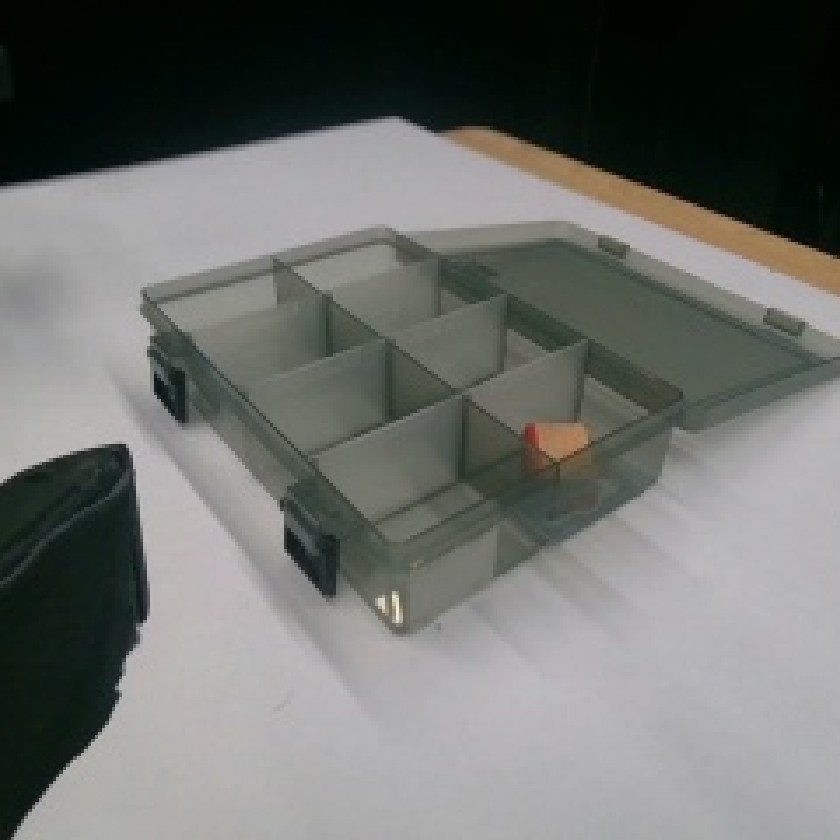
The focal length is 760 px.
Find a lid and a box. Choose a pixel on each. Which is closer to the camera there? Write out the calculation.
Lid: pixel (729, 348), depth: about 37.1 cm
Box: pixel (372, 355), depth: about 29.9 cm
Compare the depths: 29.9 < 37.1
Answer: box
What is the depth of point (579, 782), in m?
0.20
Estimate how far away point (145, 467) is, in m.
0.30
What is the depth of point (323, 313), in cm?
33.4
